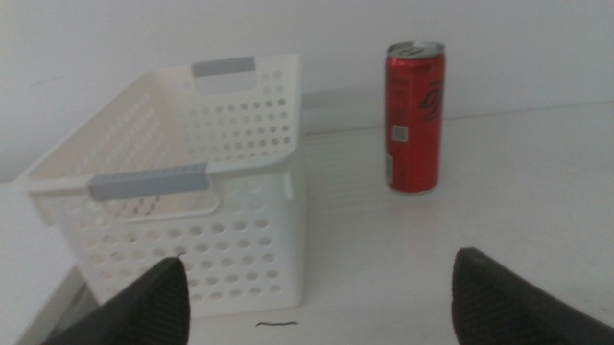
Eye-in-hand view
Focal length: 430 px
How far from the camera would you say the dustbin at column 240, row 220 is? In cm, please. 27.2 cm
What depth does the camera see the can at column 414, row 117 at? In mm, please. 409 mm
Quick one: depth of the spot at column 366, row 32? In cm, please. 56.7 cm
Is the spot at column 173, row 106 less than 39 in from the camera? yes
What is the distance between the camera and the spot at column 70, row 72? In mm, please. 581 mm
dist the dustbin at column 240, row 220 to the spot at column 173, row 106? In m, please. 0.274 m
